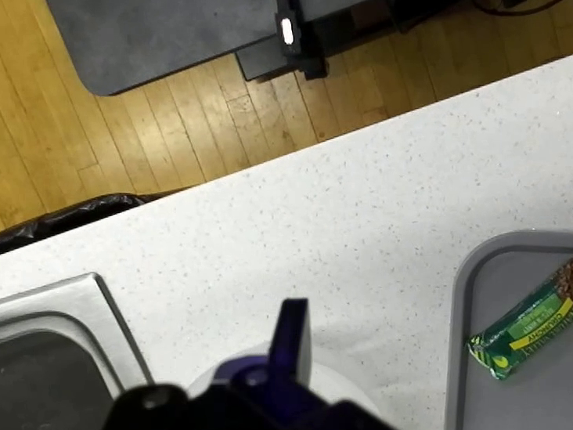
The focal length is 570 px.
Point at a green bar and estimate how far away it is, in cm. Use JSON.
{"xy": [539, 317], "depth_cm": 50.1}
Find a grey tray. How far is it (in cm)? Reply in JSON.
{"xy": [523, 410], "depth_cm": 55.2}
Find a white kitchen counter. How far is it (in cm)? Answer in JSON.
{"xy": [359, 212], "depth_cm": 51.7}
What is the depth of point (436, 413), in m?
0.560
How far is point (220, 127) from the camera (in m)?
1.396
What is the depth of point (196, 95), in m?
1.379
